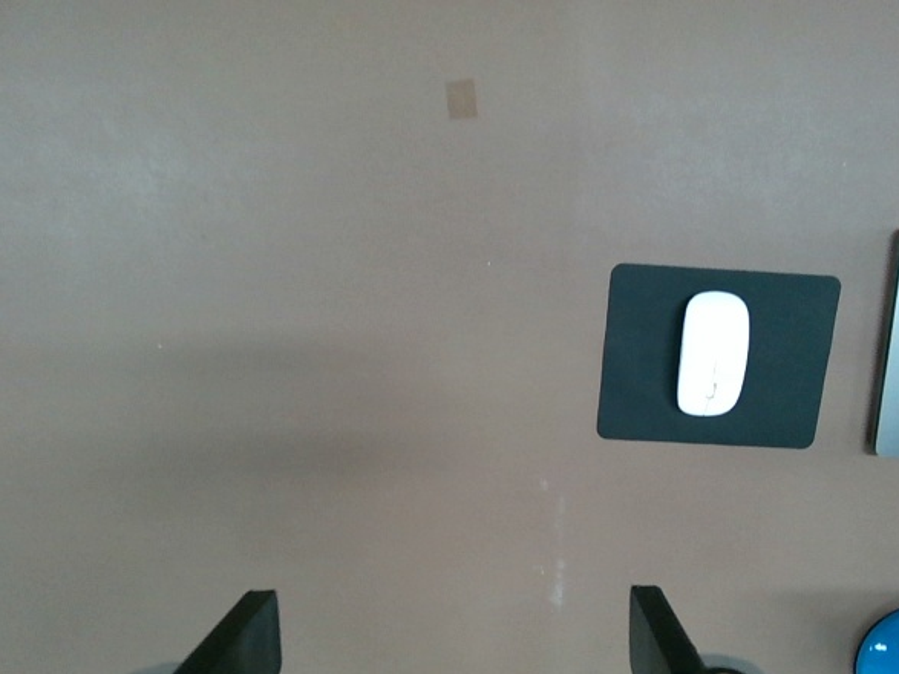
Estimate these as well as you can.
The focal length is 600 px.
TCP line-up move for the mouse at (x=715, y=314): right by 20.3 centimeters, up by 8.3 centimeters
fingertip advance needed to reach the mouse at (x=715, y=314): 36.2 centimeters
